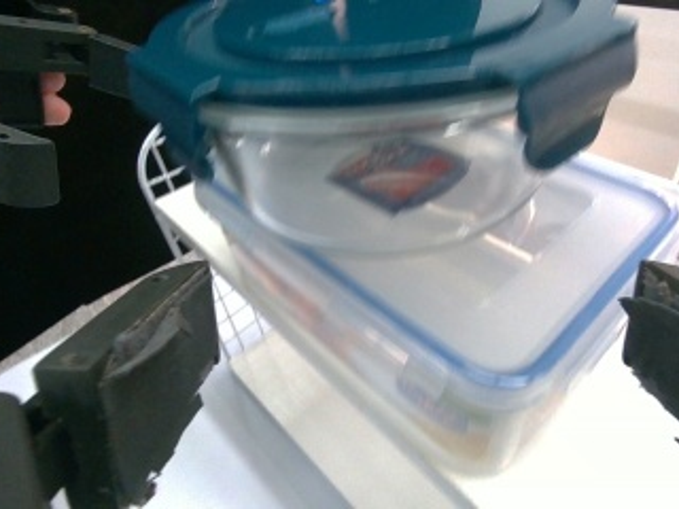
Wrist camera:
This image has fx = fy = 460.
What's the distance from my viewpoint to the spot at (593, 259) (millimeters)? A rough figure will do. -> Depth: 149 millimeters.
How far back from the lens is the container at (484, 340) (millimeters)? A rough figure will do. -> Estimated at 132 millimeters.
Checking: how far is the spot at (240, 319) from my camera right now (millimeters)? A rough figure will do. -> I'd say 523 millimeters.
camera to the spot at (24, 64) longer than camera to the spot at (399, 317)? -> Yep
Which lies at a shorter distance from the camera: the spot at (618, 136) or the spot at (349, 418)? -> The spot at (349, 418) is closer.
